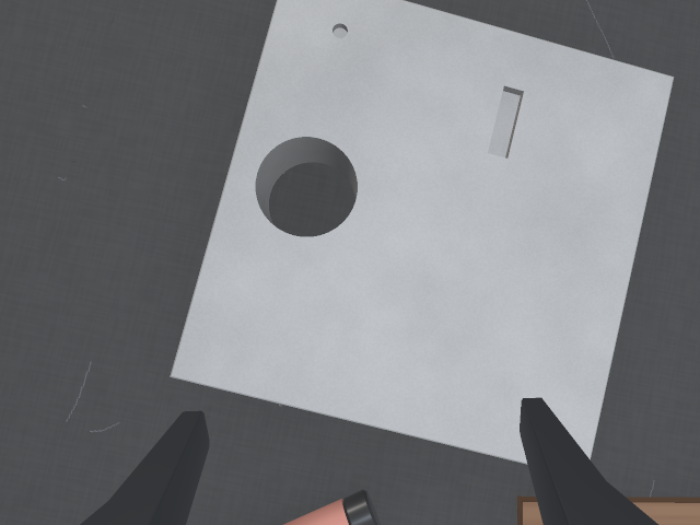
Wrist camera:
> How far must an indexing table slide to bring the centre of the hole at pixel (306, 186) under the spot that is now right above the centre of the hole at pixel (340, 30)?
about 2.2 inches
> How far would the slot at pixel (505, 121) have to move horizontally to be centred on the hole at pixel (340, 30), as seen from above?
about 2.6 inches
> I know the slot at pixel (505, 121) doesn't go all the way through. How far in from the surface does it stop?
about 0.2 inches
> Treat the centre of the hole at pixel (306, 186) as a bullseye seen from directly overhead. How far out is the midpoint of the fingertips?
about 3.0 inches
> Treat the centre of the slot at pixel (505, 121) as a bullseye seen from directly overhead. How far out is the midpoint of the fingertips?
about 4.4 inches
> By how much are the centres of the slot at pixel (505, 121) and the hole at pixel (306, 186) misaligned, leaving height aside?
about 2.9 inches
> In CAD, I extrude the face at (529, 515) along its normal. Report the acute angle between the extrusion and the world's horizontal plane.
about 90°
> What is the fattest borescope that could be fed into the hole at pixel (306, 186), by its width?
about 1.4 inches
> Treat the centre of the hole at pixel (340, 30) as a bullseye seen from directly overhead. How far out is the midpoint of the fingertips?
about 5.1 inches
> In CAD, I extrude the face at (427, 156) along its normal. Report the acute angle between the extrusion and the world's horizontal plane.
about 90°
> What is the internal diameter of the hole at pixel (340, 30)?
about 0.2 inches
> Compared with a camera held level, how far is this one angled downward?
about 86°
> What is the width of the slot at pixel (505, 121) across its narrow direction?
about 0.3 inches
